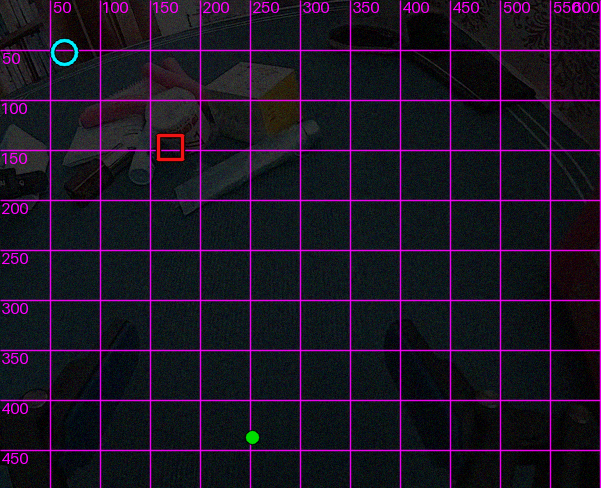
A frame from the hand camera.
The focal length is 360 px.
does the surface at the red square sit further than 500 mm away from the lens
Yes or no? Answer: No
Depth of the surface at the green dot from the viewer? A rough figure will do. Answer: About 134 mm
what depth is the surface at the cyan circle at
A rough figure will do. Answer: About 1036 mm
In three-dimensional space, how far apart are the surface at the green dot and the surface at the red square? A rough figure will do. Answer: About 208 mm
